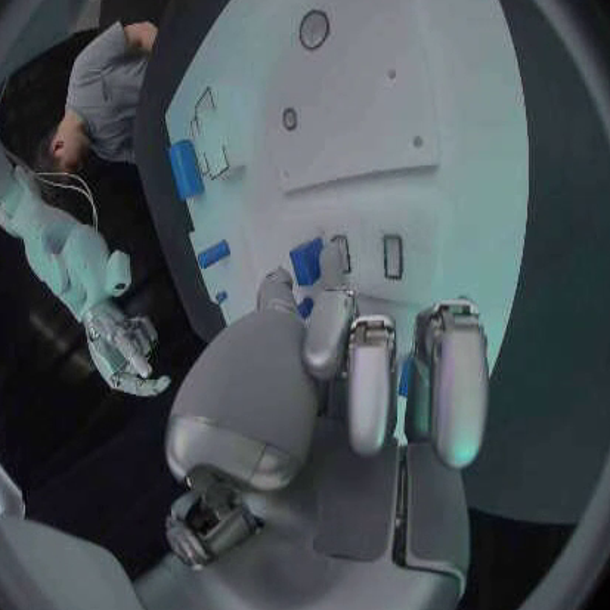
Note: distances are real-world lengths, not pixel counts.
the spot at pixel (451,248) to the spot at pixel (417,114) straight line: 6.2cm
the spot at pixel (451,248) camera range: 9.8cm
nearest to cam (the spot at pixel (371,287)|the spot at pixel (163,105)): The spot at pixel (371,287)
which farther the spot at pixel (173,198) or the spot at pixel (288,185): The spot at pixel (173,198)
